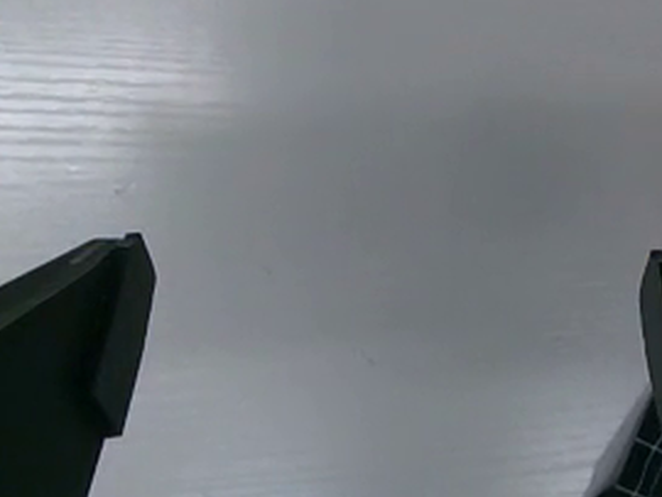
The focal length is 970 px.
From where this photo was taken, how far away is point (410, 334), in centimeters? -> 31.8
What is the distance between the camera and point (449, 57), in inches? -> 12.0
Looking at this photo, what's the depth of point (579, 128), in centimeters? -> 31.1
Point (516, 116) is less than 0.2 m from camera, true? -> no
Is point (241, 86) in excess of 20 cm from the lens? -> yes
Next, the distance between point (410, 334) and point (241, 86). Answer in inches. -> 3.8
